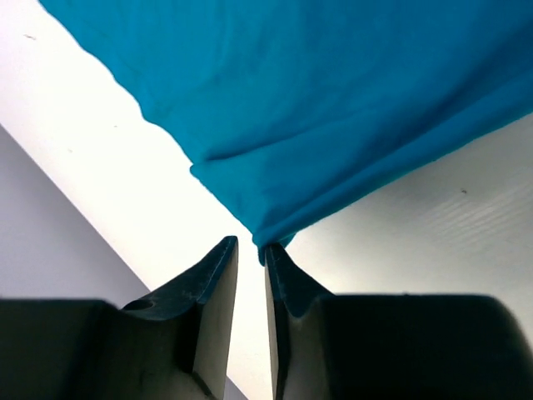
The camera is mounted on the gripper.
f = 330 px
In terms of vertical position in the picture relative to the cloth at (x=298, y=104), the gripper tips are further down.
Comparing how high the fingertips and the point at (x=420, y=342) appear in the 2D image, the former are higher.
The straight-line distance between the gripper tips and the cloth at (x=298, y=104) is 71 millimeters.
